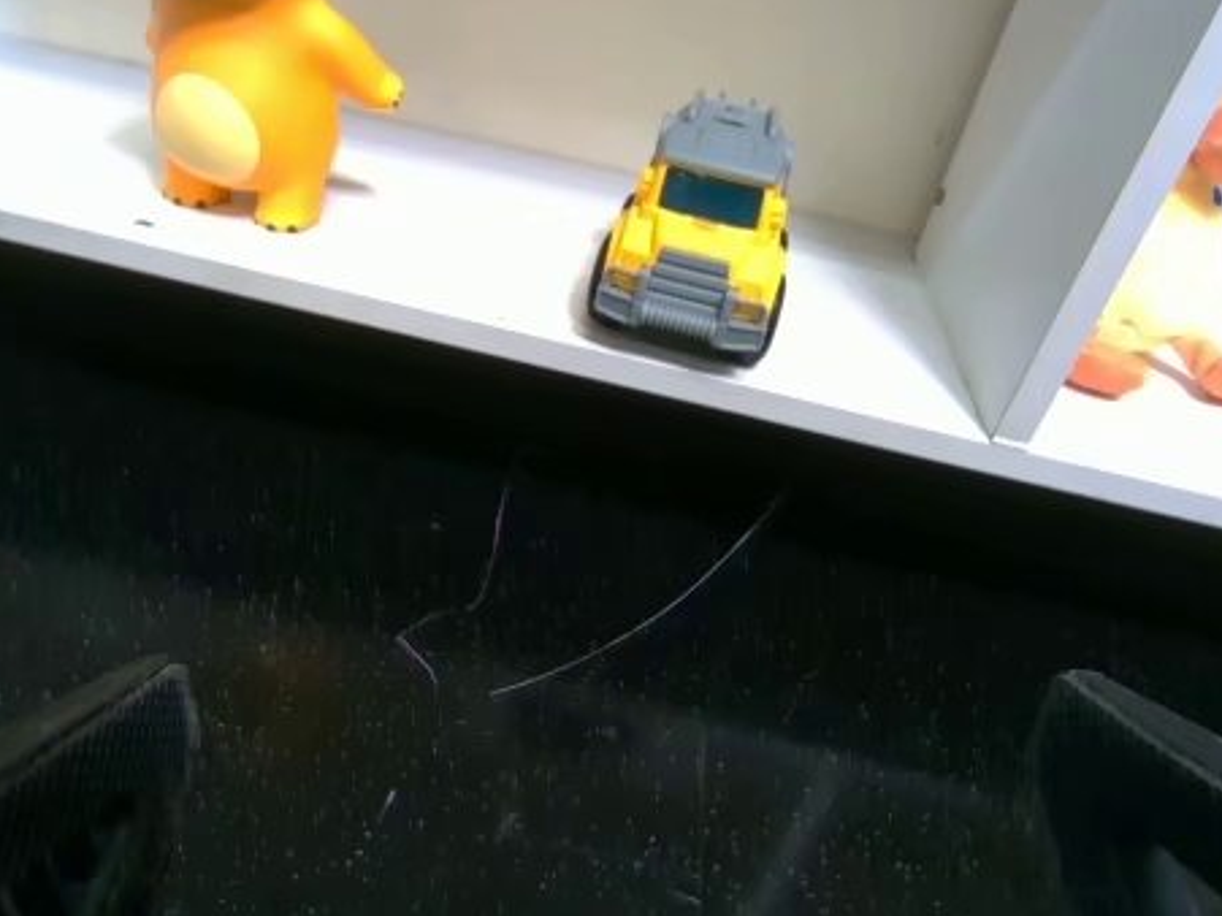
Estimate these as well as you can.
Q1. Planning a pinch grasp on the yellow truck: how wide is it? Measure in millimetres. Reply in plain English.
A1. That'd be about 52 mm.

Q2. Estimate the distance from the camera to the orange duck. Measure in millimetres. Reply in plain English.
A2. The orange duck sits about 292 mm away.

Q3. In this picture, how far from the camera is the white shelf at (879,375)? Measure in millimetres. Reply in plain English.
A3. Somewhere near 316 mm.

